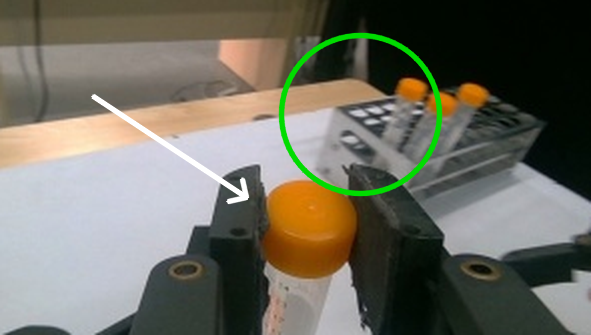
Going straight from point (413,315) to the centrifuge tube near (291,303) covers 2.9cm.
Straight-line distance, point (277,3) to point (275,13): 3.9cm.
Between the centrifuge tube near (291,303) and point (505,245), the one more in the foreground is the centrifuge tube near (291,303).
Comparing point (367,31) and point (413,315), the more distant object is point (367,31).
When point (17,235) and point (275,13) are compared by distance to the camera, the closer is point (17,235).
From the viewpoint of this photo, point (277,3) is 176.2cm away.
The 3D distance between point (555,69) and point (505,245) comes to 79.0cm.
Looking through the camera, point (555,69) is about 105.4cm away.
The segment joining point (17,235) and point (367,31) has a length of 149.7cm.
